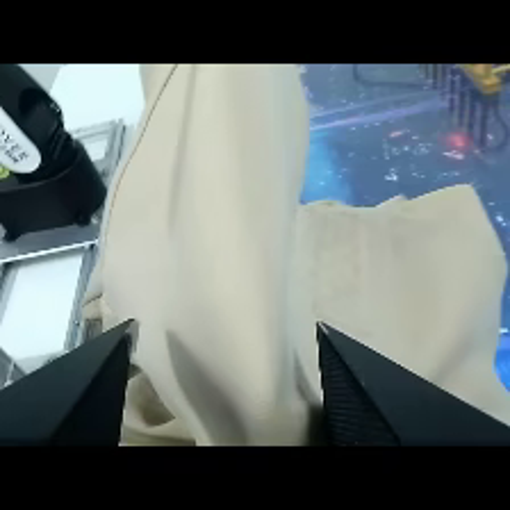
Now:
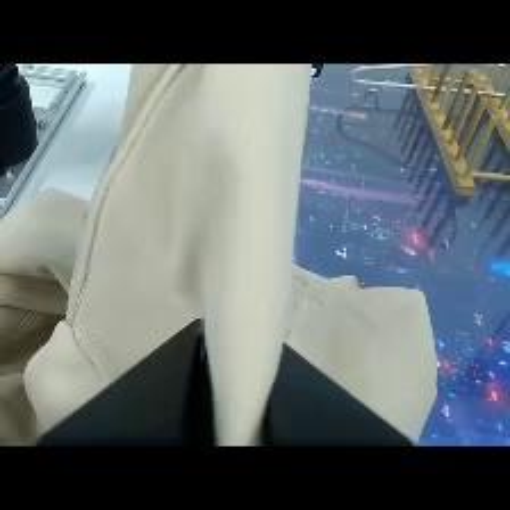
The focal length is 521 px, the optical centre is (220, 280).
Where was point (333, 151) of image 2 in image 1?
[356, 95]
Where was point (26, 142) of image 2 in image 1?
[97, 190]
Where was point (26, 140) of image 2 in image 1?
[96, 188]
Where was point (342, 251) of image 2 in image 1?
[391, 175]
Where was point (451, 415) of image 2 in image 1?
out of view
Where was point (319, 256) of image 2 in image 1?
[373, 188]
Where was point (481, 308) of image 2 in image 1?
out of view
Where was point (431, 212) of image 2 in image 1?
[466, 112]
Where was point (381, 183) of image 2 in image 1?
[410, 105]
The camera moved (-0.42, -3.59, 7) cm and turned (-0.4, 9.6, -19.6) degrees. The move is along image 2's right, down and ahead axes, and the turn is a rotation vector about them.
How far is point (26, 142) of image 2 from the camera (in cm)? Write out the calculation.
Same point in image 1: (97, 190)
Lens distortion: small
With the camera's turn undone = (97, 190) rotated by (0.4, -9.6, 19.6) degrees = (43, 128)
Disparity in x = 43 - 26 = 17 px
Pixels from centre = 43 - 220 = -177 px
Depth = (focal length * move right - pixels from centre * move ahead) / disparity = (521 * (-0.42) - (-177) * 7) / 17 = (-218.82 - (-1239)) / 17 = 1020.18 / 17 = 60.0 cm
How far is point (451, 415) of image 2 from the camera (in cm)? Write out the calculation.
Same point in image 1: out of view, so can't triangulate
Depth ~ 42.5 cm
